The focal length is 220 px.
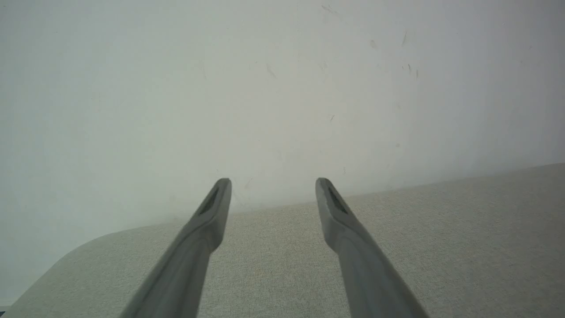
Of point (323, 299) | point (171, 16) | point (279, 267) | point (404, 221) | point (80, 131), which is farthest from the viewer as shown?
point (80, 131)

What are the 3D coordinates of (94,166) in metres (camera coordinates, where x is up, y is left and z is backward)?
(-0.025, 0.415, -0.469)

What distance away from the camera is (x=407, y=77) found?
44.0cm

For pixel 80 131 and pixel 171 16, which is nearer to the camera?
pixel 171 16

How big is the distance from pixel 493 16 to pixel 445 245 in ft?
1.58

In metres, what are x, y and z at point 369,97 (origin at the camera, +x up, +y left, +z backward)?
(0.121, -0.187, -0.453)

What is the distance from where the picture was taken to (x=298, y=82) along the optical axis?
0.43 meters

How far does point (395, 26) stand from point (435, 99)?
0.18 m

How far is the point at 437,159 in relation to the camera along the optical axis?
20.86 inches

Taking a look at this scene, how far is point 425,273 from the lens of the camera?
0.712 feet

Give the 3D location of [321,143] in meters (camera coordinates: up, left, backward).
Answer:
(0.027, -0.092, -0.489)

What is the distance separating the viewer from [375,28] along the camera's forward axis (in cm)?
39.7

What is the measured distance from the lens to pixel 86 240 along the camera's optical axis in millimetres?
547

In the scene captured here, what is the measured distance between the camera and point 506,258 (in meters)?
0.22

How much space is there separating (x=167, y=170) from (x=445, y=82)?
640 mm

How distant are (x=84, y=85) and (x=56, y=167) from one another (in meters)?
0.21

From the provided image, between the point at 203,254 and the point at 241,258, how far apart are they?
0.758ft

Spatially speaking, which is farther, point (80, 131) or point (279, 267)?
point (80, 131)

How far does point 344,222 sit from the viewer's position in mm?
74

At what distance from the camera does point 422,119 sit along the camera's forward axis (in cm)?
48.3

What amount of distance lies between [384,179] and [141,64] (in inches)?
23.10

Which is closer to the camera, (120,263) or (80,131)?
(120,263)

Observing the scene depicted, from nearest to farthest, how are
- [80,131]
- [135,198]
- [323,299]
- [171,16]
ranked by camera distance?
1. [323,299]
2. [171,16]
3. [80,131]
4. [135,198]
